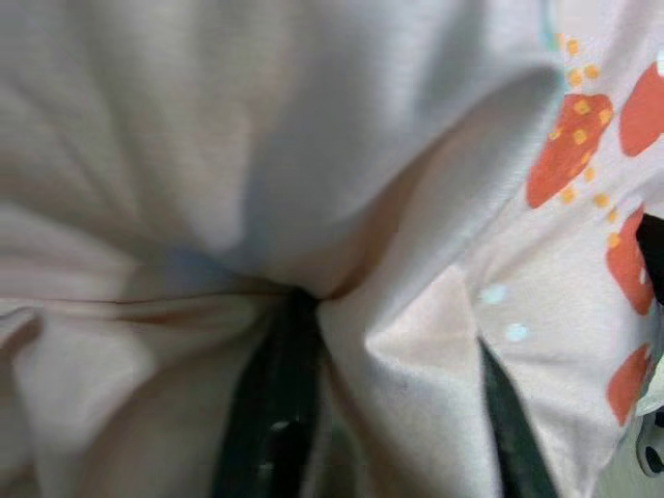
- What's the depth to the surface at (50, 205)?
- 7.2 cm
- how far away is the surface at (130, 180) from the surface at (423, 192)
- 4.6 cm
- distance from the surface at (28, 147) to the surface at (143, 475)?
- 5.9 cm
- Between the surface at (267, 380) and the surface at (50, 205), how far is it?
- 4.8 cm
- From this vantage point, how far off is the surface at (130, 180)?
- 6.8 cm
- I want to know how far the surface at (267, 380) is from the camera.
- 7.3 cm
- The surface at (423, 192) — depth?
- 6.3 cm
